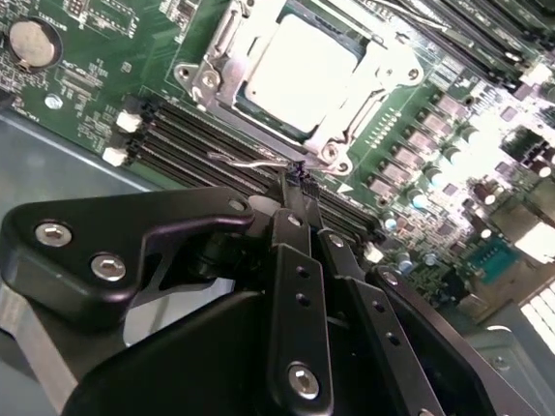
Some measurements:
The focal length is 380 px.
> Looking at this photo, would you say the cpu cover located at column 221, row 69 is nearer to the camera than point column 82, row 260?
No.
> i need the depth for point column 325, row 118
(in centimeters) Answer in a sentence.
Point column 325, row 118 has a depth from the camera of 19 centimeters.
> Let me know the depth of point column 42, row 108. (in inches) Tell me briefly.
Point column 42, row 108 is at a depth of 8 inches.
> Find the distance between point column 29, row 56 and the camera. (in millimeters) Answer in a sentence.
Relative to the camera, point column 29, row 56 sits at a depth of 175 millimeters.
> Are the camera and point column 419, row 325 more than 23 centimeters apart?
No.
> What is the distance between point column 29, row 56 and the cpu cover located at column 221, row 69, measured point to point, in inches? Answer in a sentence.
From point column 29, row 56 to the cpu cover located at column 221, row 69 it is 4 inches.
